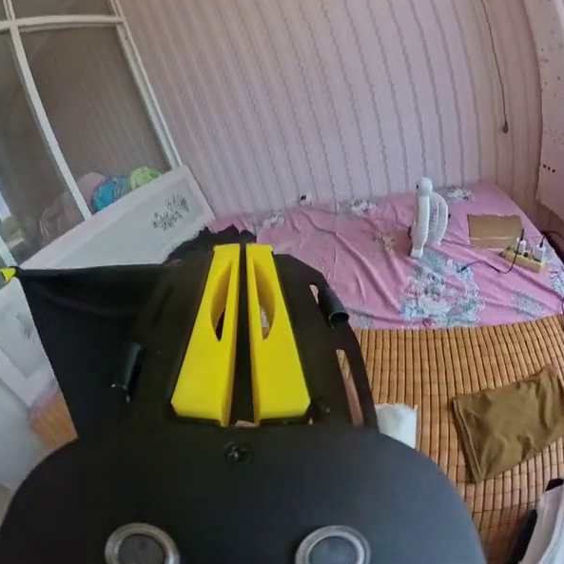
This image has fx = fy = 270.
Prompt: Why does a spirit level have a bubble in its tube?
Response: The bubble rises to the highest point of the tube, so it sits in the middle when the surface is level.

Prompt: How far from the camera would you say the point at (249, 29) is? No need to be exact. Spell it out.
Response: One hundred thirty-four centimetres

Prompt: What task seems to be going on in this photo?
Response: Possibly folding or tidying cloth items

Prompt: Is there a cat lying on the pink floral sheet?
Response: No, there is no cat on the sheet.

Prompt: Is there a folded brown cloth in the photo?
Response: Yes, a brown cloth lies on the right side of the photo.

